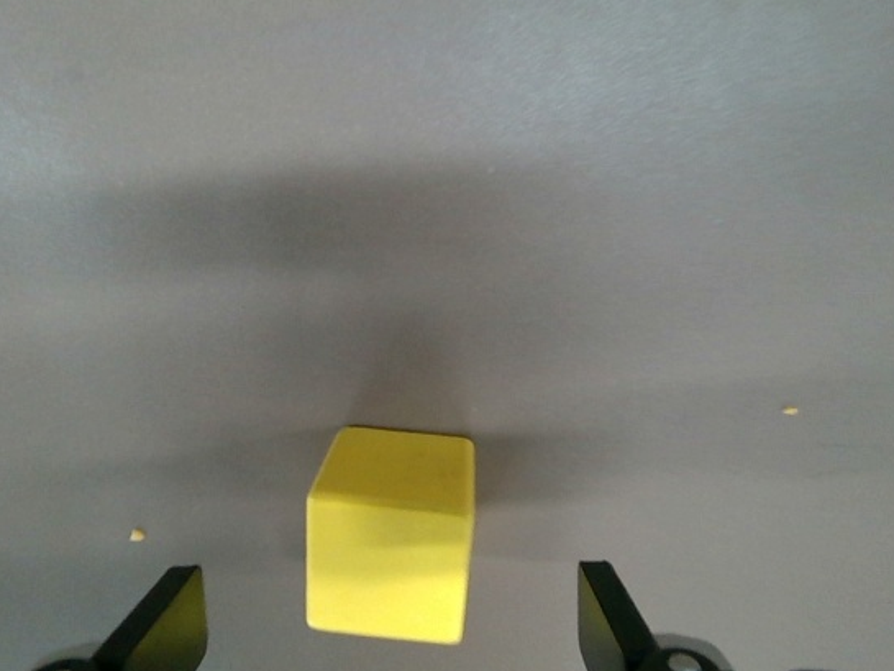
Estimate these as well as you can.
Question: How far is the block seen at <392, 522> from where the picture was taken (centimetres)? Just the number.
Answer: 19.1

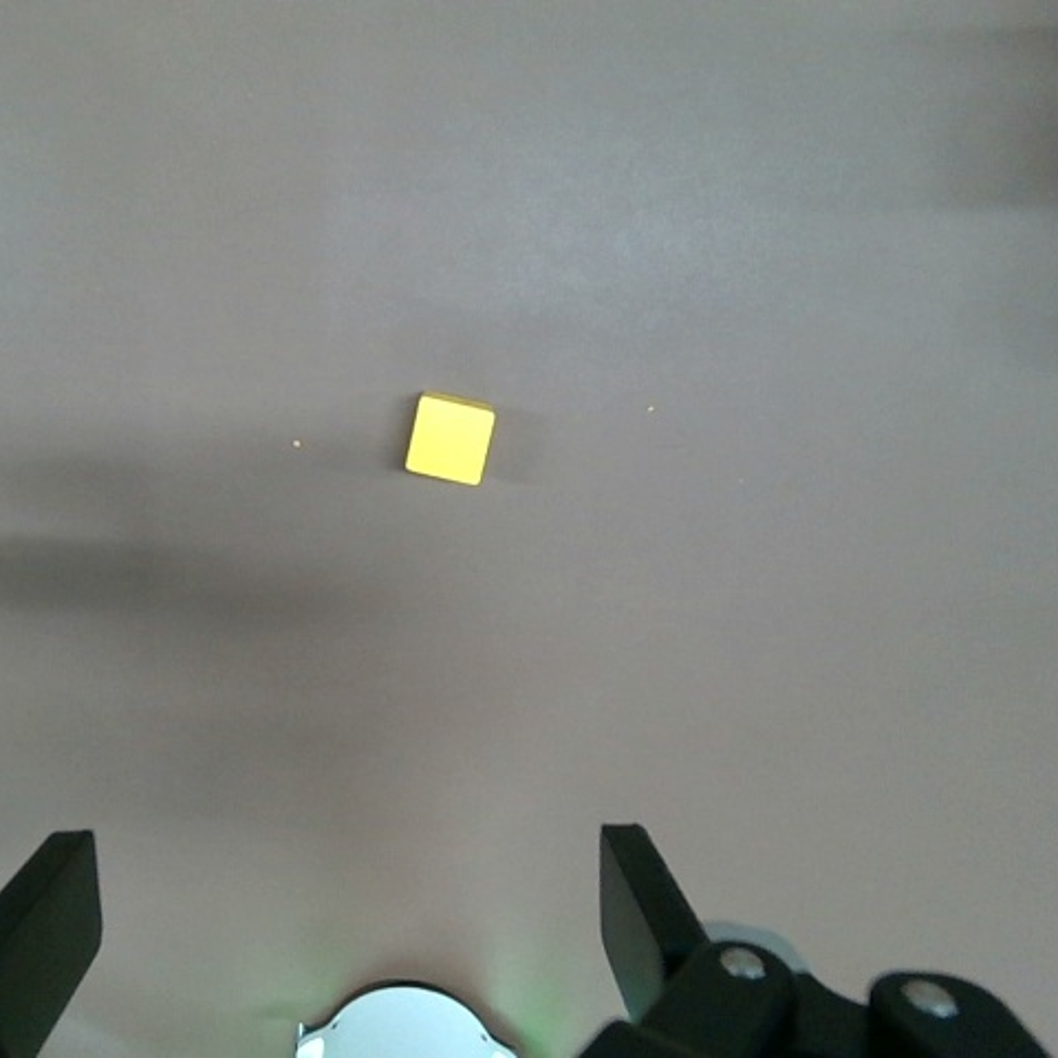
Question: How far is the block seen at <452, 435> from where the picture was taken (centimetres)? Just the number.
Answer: 54.9

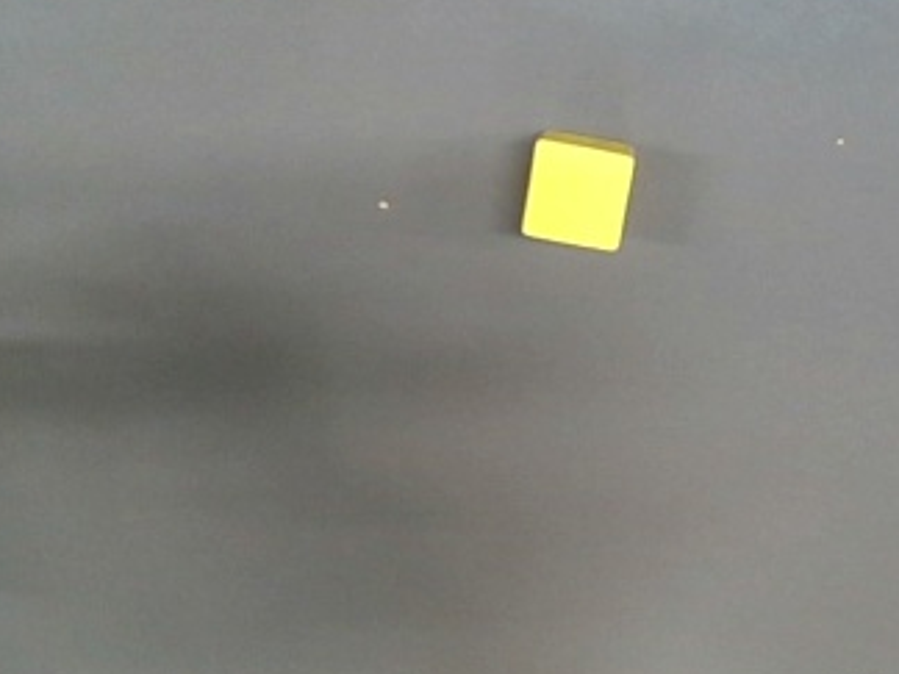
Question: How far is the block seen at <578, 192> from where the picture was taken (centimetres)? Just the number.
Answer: 53.0

